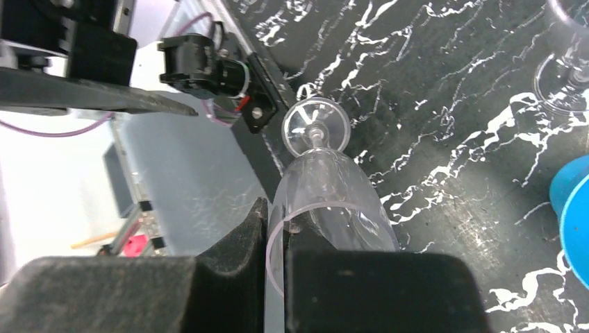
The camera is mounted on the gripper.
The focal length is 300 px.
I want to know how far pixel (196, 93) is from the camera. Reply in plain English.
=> The depth of pixel (196, 93) is 461 mm.
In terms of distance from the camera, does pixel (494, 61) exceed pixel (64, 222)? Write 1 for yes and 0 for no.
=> 0
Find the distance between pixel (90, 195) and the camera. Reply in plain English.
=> The depth of pixel (90, 195) is 2085 mm.
